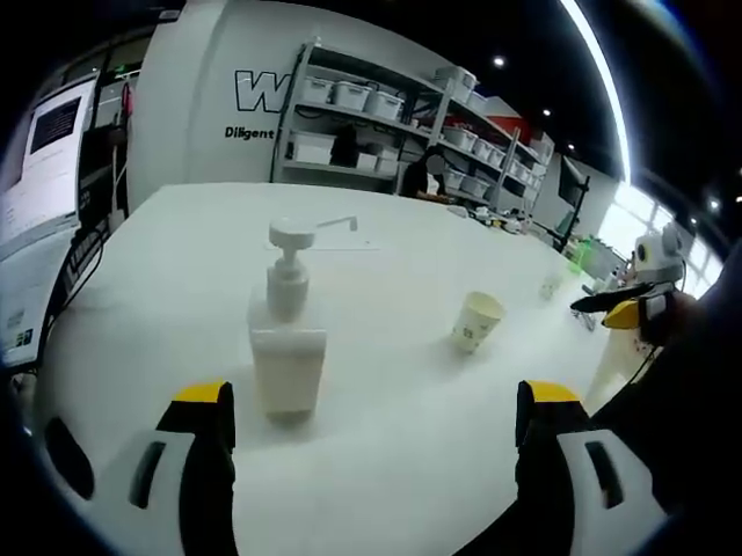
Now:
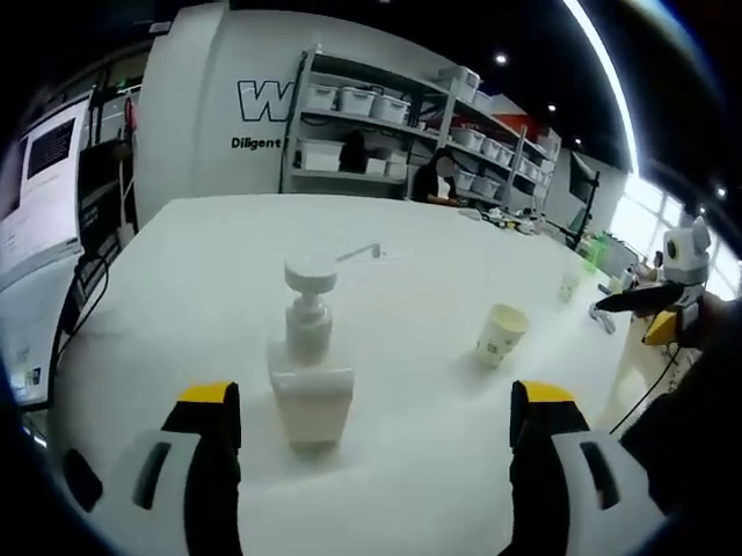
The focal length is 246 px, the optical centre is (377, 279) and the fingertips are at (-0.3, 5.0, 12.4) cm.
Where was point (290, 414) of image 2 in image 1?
[267, 373]
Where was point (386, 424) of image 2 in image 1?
[361, 398]
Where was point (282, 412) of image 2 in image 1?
[259, 372]
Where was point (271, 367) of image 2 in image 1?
[252, 328]
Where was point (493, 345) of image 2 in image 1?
[468, 330]
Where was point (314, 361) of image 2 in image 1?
[291, 318]
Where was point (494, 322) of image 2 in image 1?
[470, 308]
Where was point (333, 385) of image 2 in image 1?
[307, 344]
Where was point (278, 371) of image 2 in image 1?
[258, 328]
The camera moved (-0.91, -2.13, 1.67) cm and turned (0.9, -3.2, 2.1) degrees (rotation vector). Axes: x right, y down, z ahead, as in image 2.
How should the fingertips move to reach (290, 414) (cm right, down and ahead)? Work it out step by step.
Same point in image 1: (267, 373)
Lens distortion: too large to triangulate
Depth ≈ 15.8 cm
Right of the camera ≈ -6.6 cm
Down from the camera ≈ 10.2 cm
Offset = (right, down, depth) - fingertips = (-6.6, 10.2, 15.8) - (-0.3, 5.0, 12.4) = (-6.3, 5.2, 3.4) cm
Between the fingers? no
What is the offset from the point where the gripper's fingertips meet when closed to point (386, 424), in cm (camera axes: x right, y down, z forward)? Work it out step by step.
Same point in image 1: (361, 398)
Lens distortion: too large to triangulate
Depth ≈ 24.8 cm
Right of the camera ≈ 1.1 cm
Down from the camera ≈ 16.7 cm
Offset = (right, down, depth) - fingertips = (1.1, 16.7, 24.8) - (-0.3, 5.0, 12.4) = (1.4, 11.7, 12.4) cm
Between the fingers? no
